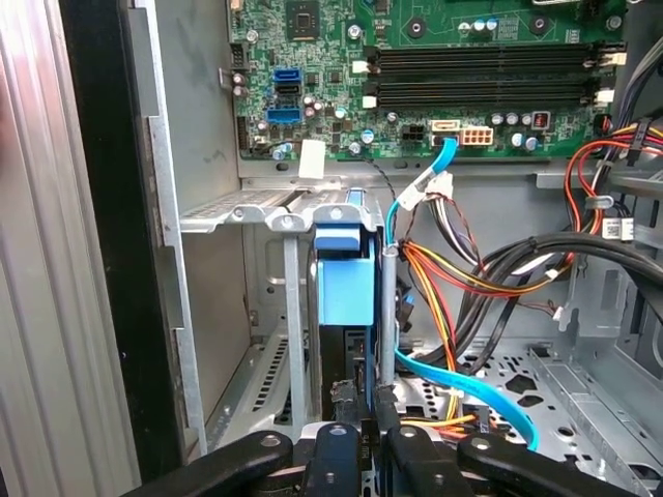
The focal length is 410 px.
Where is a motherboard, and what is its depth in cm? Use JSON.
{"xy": [376, 78], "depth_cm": 26.0}
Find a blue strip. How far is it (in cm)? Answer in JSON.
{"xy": [478, 388], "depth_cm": 18.9}
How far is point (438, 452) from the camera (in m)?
0.10
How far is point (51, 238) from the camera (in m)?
0.33
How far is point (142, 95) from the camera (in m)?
0.13
